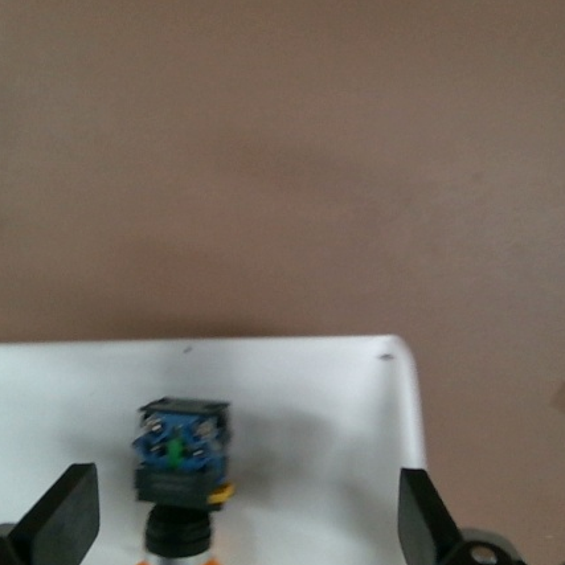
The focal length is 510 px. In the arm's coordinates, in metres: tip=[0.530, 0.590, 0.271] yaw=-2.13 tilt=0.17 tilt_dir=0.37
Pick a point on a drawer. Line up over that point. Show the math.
Drawer: pixel (310, 409)
Spot straight below the gripper: (284, 414)
Offset right in the picture ≈ 0.012 m
Offset up in the picture ≈ 0.003 m
Picture right, in the arm's axes = (cos(yaw), sin(yaw)) = (cos(-2.13), sin(-2.13)) = (-0.531, -0.848)
Picture up, in the arm's axes = (-sin(yaw), cos(yaw)) = (0.848, -0.531)
Move = offset right · picture right + offset up · picture up = 0.012 · (-0.531, -0.848) + 0.003 · (0.848, -0.531) = (-0.004, -0.012) m
Goal = tip + move = (0.530, 0.590) + (-0.004, -0.012) = (0.526, 0.578) m
Distance to move = √((-0.004)² + (-0.012)²) = 0.013 m
Lined up already (within 0.02 m)? 0.013 < 0.02, so yes
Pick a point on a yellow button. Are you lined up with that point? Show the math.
Yellow button: pixel (179, 502)
Spot straight below the gripper: (284, 414)
Offset right in the picture ≈ -0.043 m
Offset up in the picture ≈ -0.033 m
Picture right, in the arm's axes = (cos(yaw), sin(yaw)) = (cos(-2.13), sin(-2.13)) = (-0.531, -0.848)
Picture up, in the arm's axes = (-sin(yaw), cos(yaw)) = (0.848, -0.531)
Move = offset right · picture right + offset up · picture up = -0.043 · (-0.531, -0.848) + (-0.033) · (0.848, -0.531) = (-0.005, 0.054) m
Goal = tip + move = (0.530, 0.590) + (-0.005, 0.054) = (0.525, 0.644) m
Distance to move = √((-0.005)² + 0.054²) = 0.054 m
Lined up (within 0.02 m)? 0.054 ≥ 0.02, so no
